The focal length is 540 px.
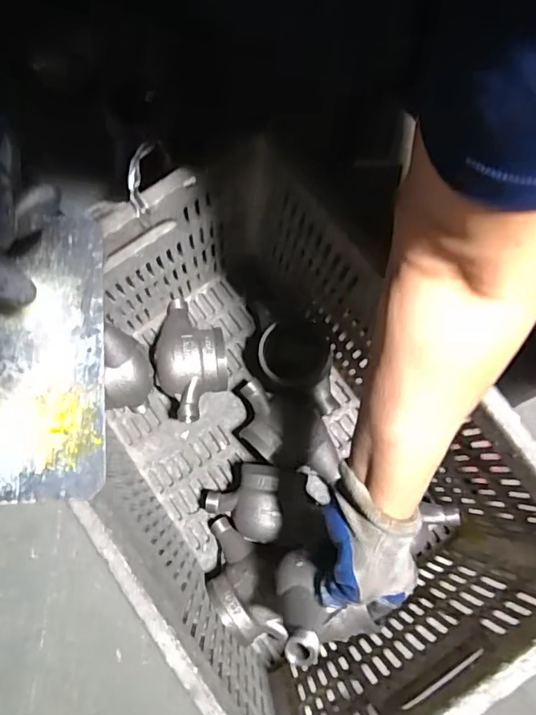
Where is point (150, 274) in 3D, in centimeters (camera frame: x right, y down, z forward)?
(-13.3, -9.1, 57.6)

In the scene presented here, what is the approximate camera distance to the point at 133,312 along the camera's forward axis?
644 millimetres

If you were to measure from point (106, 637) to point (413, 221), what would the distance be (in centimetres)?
57.6

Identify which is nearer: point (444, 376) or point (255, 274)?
point (444, 376)

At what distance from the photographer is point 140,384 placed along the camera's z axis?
0.595 m

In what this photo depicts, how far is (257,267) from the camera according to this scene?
72.5 centimetres

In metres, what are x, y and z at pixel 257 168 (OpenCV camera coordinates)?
(-0.014, -0.176, 0.505)

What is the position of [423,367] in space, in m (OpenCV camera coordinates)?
(0.092, 0.006, 0.348)

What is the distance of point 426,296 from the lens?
33.6 centimetres

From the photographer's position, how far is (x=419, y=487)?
0.393m

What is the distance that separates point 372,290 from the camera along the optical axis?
1.583ft

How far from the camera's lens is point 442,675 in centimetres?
44.0

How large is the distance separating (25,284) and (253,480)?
0.379 m

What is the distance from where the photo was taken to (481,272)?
0.307 m

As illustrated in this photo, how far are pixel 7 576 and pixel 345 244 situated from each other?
549 millimetres

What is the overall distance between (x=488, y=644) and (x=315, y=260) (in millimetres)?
364

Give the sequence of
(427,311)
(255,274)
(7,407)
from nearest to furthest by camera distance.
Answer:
(427,311) < (7,407) < (255,274)

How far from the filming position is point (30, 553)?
24.68 inches

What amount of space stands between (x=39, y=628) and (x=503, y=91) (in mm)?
683

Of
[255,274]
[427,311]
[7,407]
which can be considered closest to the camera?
[427,311]

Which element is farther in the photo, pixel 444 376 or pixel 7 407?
pixel 7 407

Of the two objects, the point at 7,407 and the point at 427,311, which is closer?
the point at 427,311
